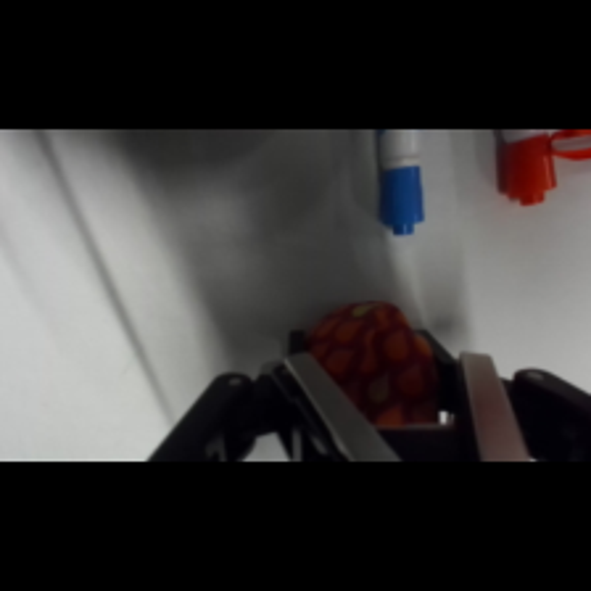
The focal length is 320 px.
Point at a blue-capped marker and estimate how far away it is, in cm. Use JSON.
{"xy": [402, 204], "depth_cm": 14.1}
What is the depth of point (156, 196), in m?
0.15
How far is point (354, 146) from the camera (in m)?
0.15
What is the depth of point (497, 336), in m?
0.17
